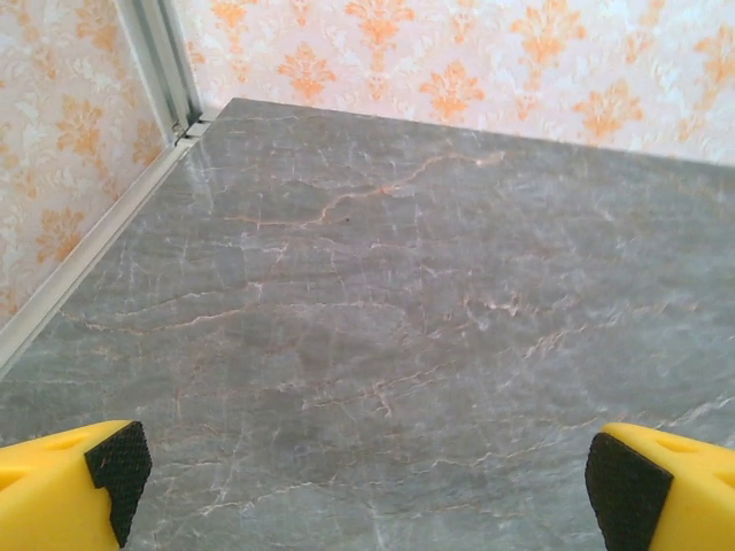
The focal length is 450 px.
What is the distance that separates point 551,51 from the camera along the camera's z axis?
1.251 ft

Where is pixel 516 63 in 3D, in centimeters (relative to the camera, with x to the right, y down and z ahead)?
(13.6, -18.8, 39.6)

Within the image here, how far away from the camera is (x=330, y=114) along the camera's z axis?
18.29 inches

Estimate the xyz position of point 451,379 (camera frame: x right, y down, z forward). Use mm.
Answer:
(54, 62, 272)

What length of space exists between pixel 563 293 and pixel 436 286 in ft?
0.290

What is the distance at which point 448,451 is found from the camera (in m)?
0.244

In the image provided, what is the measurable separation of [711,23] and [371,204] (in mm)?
293

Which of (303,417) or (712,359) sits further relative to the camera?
(712,359)

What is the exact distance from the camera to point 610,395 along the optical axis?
0.266 meters

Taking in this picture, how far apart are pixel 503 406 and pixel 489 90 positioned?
0.297 meters

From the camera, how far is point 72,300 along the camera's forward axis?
0.308 meters

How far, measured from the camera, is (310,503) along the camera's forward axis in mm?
227

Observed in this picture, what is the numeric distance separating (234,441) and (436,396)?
0.117 m

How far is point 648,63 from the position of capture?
37.1cm

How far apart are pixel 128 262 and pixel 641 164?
0.448 metres

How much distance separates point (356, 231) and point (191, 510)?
8.48 inches

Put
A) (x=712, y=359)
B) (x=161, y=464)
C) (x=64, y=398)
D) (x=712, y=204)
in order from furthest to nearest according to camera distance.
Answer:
1. (x=712, y=204)
2. (x=712, y=359)
3. (x=64, y=398)
4. (x=161, y=464)

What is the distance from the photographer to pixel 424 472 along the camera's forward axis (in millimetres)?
237

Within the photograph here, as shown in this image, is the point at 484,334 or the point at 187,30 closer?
the point at 484,334

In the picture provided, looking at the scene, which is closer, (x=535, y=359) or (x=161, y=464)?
(x=161, y=464)

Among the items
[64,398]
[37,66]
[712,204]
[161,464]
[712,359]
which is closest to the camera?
[161,464]

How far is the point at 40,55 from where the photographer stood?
1.113ft

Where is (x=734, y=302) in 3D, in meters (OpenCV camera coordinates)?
(0.259, 0.018, 0.311)
